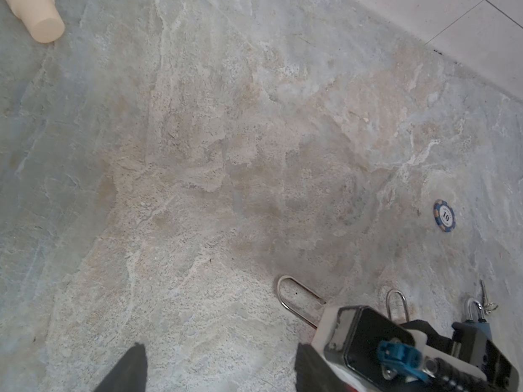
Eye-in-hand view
(1) The round blue-and-white chip near <445, 215> left of the gripper? (Y/N)
Solution: N
